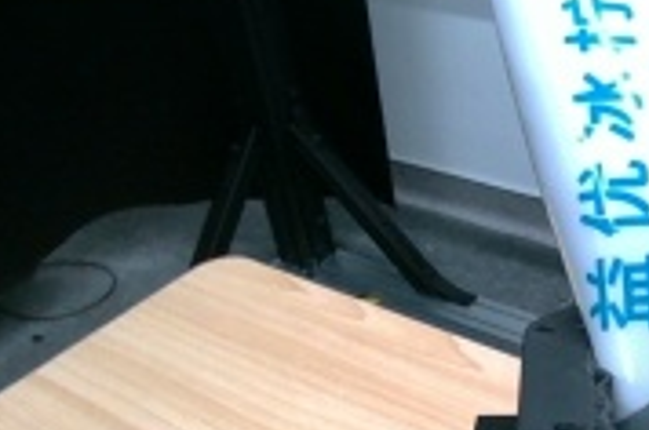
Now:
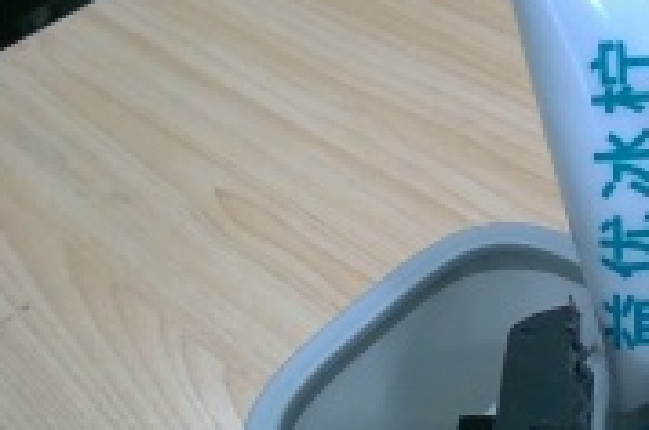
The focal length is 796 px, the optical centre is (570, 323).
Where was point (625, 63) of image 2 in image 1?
moved
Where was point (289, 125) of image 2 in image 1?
out of view
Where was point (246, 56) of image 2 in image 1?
[185, 411]
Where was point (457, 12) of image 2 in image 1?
[381, 350]
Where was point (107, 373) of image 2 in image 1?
out of view
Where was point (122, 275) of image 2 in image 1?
out of view
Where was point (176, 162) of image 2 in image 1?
out of view
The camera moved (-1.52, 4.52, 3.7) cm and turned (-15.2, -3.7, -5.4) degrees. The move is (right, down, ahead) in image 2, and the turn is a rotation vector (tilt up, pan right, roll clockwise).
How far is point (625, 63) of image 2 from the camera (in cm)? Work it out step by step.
In image 1: it moved, so can't triangulate
Estimated depth ≈ 8.2 cm
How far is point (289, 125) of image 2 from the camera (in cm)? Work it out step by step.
In image 1: out of view, so can't triangulate
Estimated depth ≈ 34.5 cm
